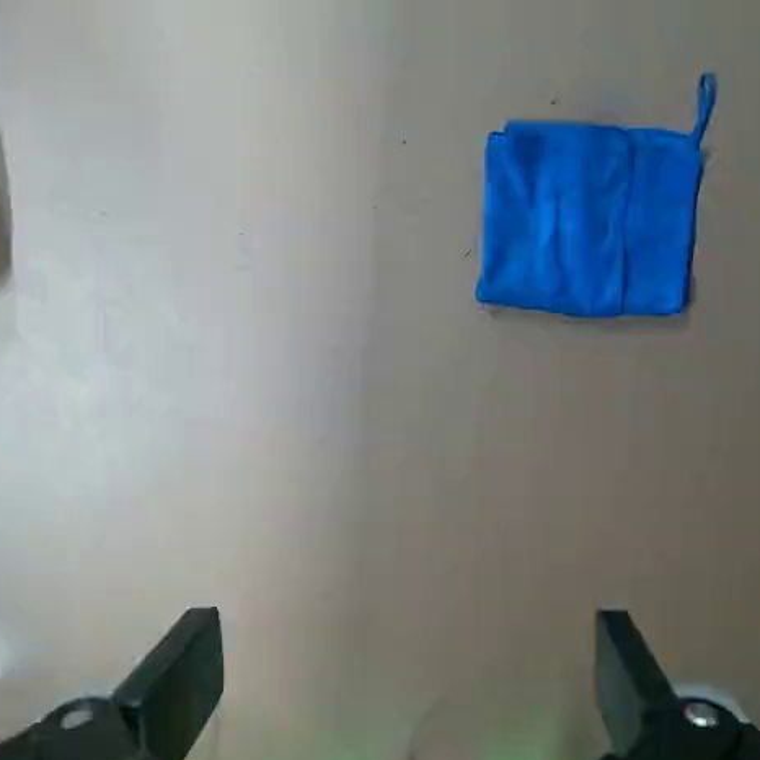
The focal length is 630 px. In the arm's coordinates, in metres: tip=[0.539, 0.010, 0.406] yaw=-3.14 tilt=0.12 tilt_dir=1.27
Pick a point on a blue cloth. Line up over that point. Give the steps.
Blue cloth: pixel (587, 203)
Where the gripper would land: (455, 352)
Error right in the picture ~ 0.106 m
Error up in the picture ~ 0.122 m
Picture right, in the arm's axes = (cos(yaw), sin(yaw)) = (cos(-3.14), sin(-3.14)) = (-1.000, -0.002)
Picture up, in the arm's axes = (-sin(yaw), cos(yaw)) = (0.002, -1.000)
Move = error right * picture right + error up * picture up = 0.106 * (-1.000, -0.002) + 0.122 * (0.002, -1.000) = (-0.106, -0.122) m
Target = tip + move = (0.539, 0.010) + (-0.106, -0.122) = (0.433, -0.112) m
Length of the move = sqrt((-0.106)**2 + (-0.122)**2) = 0.162 m
Lined up before the move (within 0.02 m)? 0.162 >= 0.02, so no
